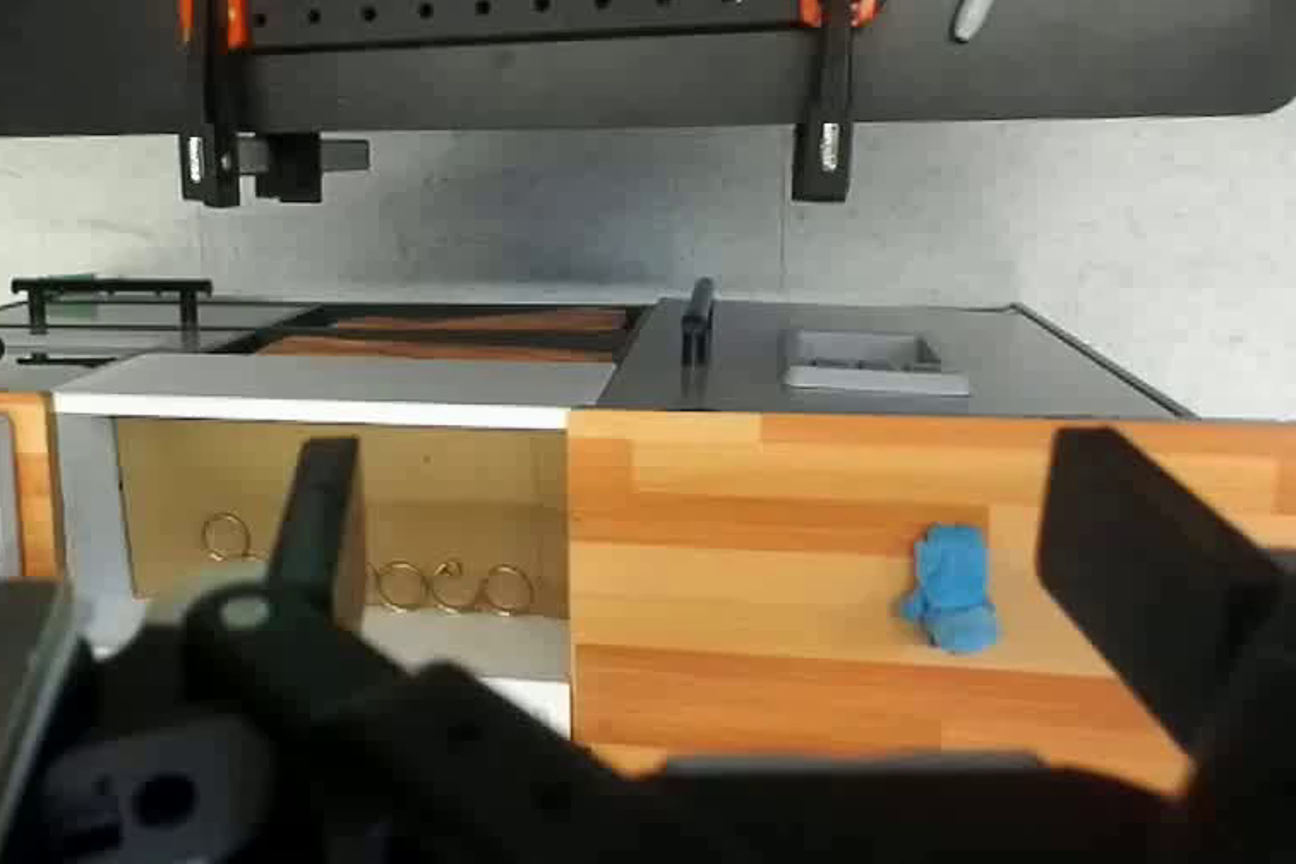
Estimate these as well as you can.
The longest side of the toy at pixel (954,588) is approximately 7 cm.
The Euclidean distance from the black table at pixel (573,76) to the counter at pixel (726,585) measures 30 cm.
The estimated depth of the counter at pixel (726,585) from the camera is 71 cm.
